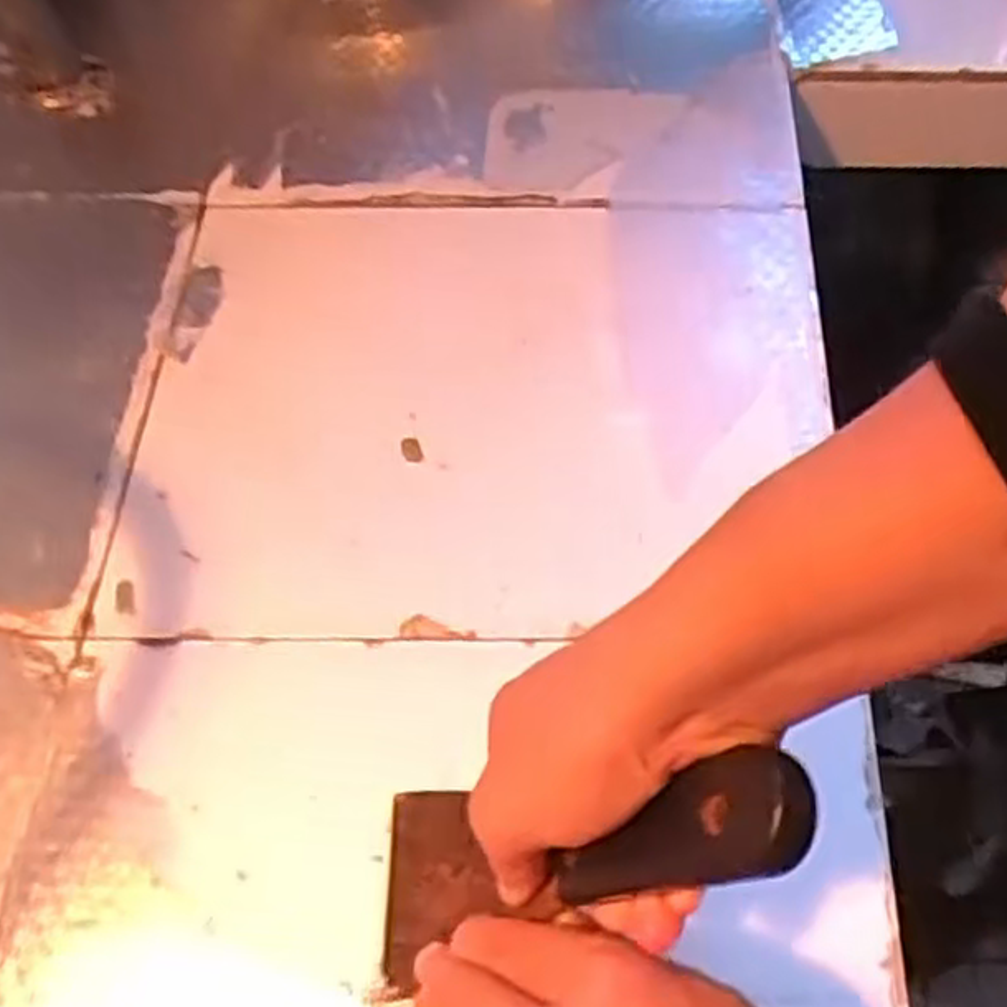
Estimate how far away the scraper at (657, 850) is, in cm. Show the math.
Endpoints: (384, 916), (811, 779)
Physical span ≈ 14.2 cm
Span in the image = sqrt((811 - 384)^2 + (916 - 779)^2) = 448 px
Focal length ≈ 1070 px
Distance from the camera = focal length * physical span / span in the image = 1070 * 14.2 / 448 = 33.9 cm
